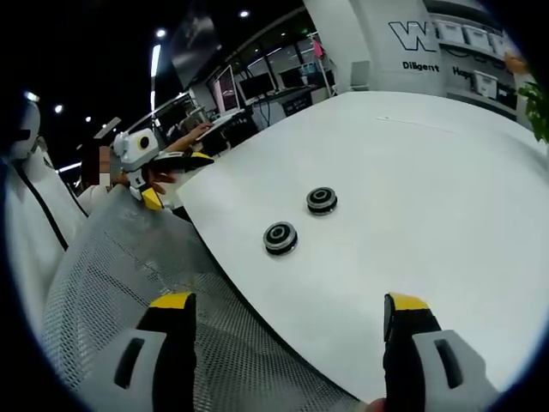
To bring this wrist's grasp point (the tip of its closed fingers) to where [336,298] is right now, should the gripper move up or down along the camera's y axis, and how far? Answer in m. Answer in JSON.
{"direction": "down", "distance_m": 0.023}

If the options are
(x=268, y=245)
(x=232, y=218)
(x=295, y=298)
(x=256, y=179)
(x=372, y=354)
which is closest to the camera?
(x=372, y=354)

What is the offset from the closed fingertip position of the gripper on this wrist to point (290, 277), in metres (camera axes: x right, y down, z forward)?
(0.005, 0.013, 0.068)

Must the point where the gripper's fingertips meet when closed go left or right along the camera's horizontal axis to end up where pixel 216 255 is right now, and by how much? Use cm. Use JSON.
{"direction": "left", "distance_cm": 10.5}

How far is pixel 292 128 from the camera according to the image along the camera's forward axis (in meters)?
0.611

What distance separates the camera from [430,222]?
0.554ft

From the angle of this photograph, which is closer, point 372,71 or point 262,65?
point 372,71

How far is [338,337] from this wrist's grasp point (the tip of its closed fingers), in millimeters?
69

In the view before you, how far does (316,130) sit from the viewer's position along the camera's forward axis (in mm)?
516

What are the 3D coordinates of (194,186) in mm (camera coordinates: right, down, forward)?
(-279, -76, 527)

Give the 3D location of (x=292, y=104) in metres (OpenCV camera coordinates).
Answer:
(0.140, -1.373, 2.059)

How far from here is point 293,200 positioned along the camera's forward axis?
294 mm

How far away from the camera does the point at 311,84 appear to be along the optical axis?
86.55 inches

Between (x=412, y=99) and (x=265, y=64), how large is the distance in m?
4.244

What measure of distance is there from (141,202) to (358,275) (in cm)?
37.9

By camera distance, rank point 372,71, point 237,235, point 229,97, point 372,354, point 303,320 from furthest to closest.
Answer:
1. point 372,71
2. point 229,97
3. point 237,235
4. point 303,320
5. point 372,354

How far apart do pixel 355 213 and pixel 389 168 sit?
123 millimetres

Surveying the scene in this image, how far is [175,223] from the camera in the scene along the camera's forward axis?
0.331 m

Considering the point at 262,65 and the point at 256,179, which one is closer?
the point at 256,179

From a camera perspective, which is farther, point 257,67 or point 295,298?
point 257,67

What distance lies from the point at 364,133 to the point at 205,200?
17.13 inches

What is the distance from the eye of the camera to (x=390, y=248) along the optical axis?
0.563 ft

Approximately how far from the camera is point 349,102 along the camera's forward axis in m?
0.716

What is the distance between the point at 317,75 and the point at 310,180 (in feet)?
8.955

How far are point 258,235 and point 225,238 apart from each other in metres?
0.063

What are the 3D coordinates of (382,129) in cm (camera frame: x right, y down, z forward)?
(26.5, -21.6, 39.4)

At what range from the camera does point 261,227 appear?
0.898ft
